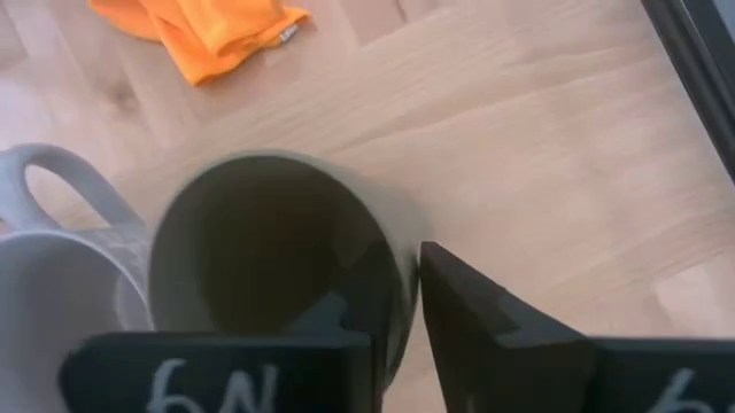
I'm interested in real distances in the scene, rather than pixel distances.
dist pixel (360, 82) to pixel (627, 298) ... 19.7 cm
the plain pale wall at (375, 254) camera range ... not in the image
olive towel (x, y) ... can't see any olive towel
